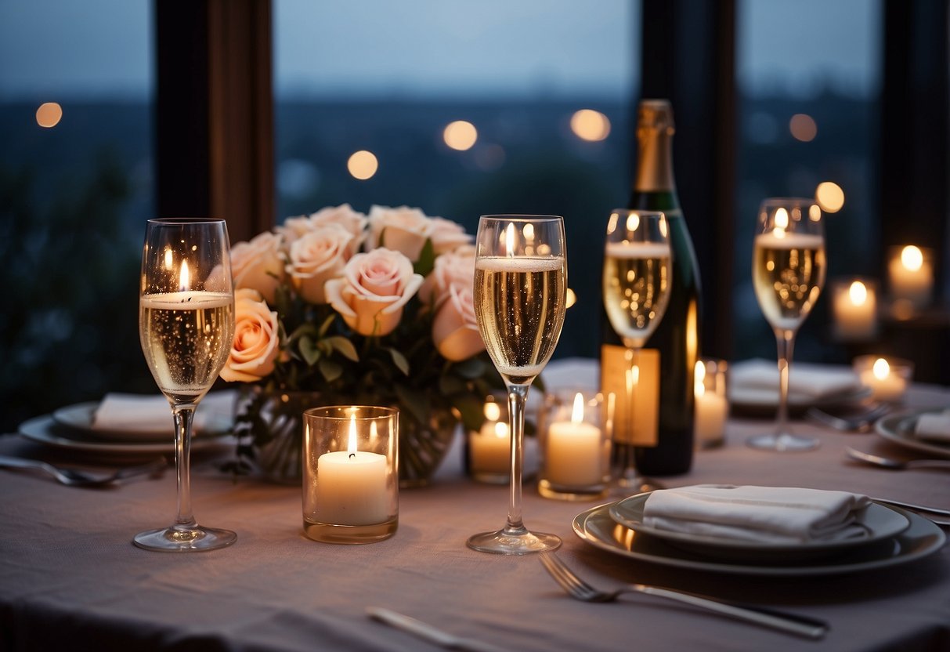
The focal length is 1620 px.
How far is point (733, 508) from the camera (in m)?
1.072
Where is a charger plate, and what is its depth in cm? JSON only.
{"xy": [823, 566], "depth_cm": 104.8}
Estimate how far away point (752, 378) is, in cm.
173.7
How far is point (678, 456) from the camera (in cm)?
138.4
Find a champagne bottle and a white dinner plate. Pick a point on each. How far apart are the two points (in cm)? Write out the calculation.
Champagne bottle: pixel (678, 308), depth ≈ 142.0 cm
White dinner plate: pixel (753, 548), depth ≈ 104.0 cm
Gap in the image plane ≈ 15.8 cm
Depth gap = 142.0 - 104.0 = 38.0 cm
Straight-line distance = √(gap in the image plane² + depth gap²) = √(15.8² + 38.0²) = 41.2 cm
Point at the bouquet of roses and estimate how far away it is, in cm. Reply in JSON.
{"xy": [362, 322], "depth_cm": 127.6}
